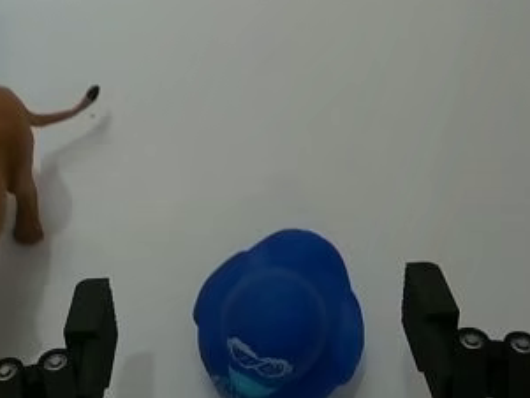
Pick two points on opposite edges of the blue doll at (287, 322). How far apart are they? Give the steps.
Physical size ~ 4.5 cm
Edge pixels: (201, 355), (356, 296)
Size in pixels = sqrt((356 - 201)**2 + (355 - 296)**2) = 166 px
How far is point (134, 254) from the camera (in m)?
0.218
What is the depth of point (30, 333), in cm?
20.0
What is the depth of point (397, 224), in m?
0.232
